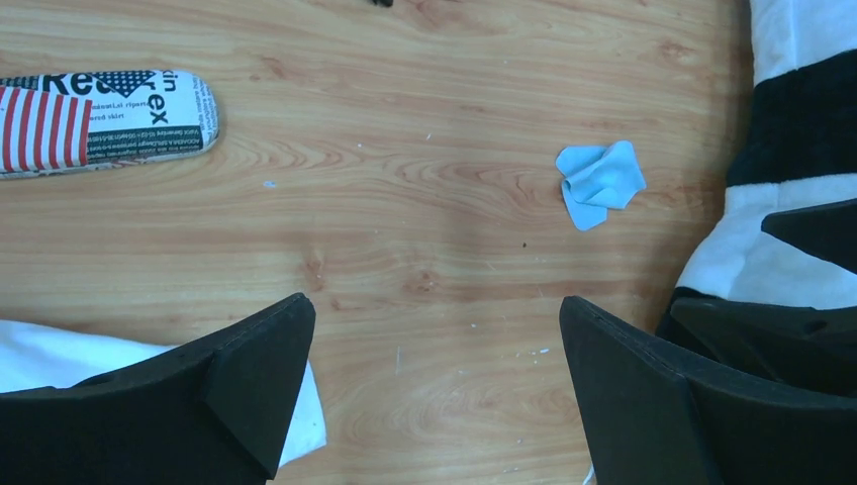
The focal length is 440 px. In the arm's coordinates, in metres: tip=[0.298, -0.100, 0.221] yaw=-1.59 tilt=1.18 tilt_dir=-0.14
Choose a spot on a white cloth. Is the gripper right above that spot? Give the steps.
White cloth: at (55, 358)
Going straight down, the gripper lands at: (361, 342)
Gap right in the image ≈ -0.184 m
Gap up in the image ≈ -0.020 m
Image right, in the arm's axes = (cos(yaw), sin(yaw)) = (cos(-1.59), sin(-1.59)) = (-0.019, -1.000)
Image up, in the arm's axes = (-sin(yaw), cos(yaw)) = (1.000, -0.019)
Move = gap right * image right + gap up * image up = -0.184 * (-0.019, -1.000) + (-0.020) * (1.000, -0.019) = (-0.017, 0.184) m
New position = tip + move = (0.298, -0.100) + (-0.017, 0.184) = (0.281, 0.084) m
Distance to move = sqrt((-0.017)^2 + 0.184^2) = 0.185 m
Lined up (within 0.02 m)? 0.185 >= 0.02, so no
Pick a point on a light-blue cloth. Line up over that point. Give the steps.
Light-blue cloth: at (599, 169)
Going straight down, the gripper lands at: (361, 342)
Gap right in the image ≈ 0.218 m
Gap up in the image ≈ 0.174 m
Image right, in the arm's axes = (cos(yaw), sin(yaw)) = (cos(-1.59), sin(-1.59)) = (-0.019, -1.000)
Image up, in the arm's axes = (-sin(yaw), cos(yaw)) = (1.000, -0.019)
Move = gap right * image right + gap up * image up = 0.218 * (-0.019, -1.000) + 0.174 * (1.000, -0.019) = (0.170, -0.221) m
New position = tip + move = (0.298, -0.100) + (0.170, -0.221) = (0.468, -0.321) m
Distance to move = sqrt(0.170^2 + (-0.221)^2) = 0.279 m
Lined up before moving (within 0.02 m)? 0.279 >= 0.02, so no
